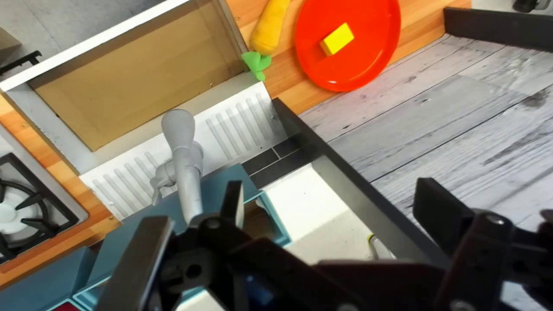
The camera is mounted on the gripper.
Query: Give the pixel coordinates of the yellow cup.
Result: No yellow cup in this image.
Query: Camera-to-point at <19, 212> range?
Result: 46.0 centimeters.
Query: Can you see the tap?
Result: Yes.
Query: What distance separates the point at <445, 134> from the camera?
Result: 37.4 centimeters.
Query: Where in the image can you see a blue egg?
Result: Can't see any blue egg.
